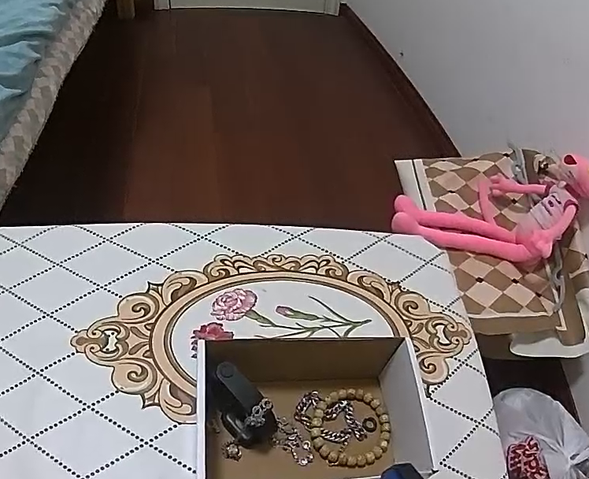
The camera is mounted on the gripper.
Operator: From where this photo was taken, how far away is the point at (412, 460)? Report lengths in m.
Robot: approximately 0.360 m
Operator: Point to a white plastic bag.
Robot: (546, 461)
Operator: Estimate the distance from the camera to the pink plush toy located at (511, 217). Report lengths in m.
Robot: approximately 1.035 m
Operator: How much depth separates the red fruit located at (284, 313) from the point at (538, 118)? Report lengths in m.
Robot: not in the image
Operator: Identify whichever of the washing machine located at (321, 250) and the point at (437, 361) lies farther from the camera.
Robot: not in view
